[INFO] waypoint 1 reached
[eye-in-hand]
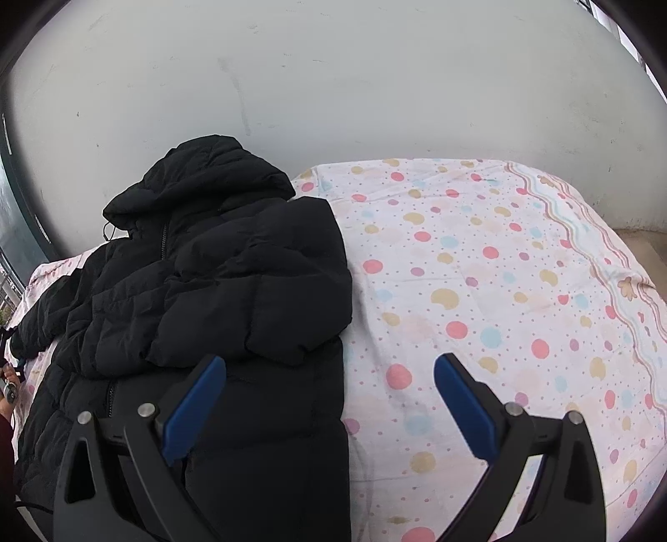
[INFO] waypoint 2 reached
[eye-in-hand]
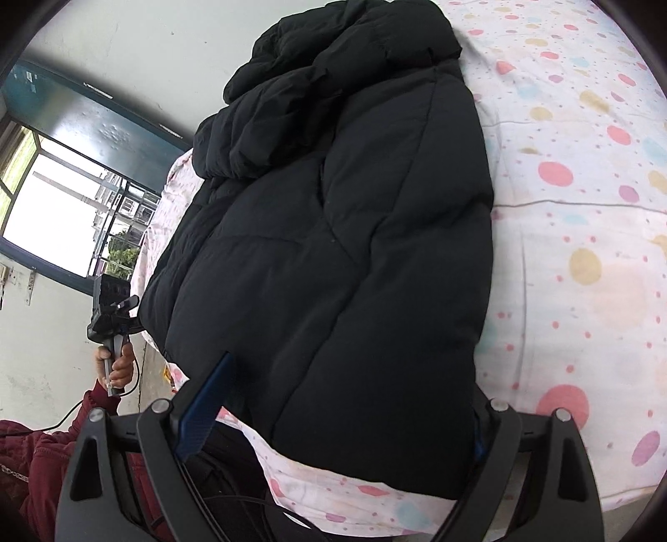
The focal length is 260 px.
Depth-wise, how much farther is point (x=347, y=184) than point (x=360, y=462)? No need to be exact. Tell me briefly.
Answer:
Close to 0.06 metres.
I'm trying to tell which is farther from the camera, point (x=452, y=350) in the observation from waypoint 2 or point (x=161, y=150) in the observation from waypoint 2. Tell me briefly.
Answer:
Point (x=161, y=150) in the observation from waypoint 2, by depth.
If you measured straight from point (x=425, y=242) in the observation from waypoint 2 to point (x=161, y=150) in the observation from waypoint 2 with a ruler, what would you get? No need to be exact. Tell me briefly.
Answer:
Around 1.29 metres, point to point.
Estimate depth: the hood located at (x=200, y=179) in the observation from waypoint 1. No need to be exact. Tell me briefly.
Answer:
Around 0.32 metres.
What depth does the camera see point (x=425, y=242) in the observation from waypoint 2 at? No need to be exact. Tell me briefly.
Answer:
That's 0.11 metres.
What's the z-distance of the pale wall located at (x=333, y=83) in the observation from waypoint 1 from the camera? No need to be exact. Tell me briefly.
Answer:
0.39 metres from the camera.
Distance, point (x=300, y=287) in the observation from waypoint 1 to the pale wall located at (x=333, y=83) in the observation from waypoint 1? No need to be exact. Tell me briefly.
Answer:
Approximately 0.43 metres.
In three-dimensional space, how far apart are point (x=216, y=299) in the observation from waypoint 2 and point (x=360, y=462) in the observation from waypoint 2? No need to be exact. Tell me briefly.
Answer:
Somewhere around 0.13 metres.
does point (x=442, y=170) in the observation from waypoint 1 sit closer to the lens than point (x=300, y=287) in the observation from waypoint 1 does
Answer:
Nope.
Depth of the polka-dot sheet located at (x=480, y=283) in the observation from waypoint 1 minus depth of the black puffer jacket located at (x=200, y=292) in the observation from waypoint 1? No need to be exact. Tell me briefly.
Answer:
0.06 metres.
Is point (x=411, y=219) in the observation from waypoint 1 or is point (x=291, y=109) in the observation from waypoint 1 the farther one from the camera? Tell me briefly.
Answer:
Probably point (x=291, y=109) in the observation from waypoint 1.
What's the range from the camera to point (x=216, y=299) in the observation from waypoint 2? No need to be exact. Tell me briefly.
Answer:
Somewhere near 0.16 metres.
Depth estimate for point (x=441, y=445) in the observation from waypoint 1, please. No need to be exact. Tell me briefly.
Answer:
Somewhere near 0.16 metres.
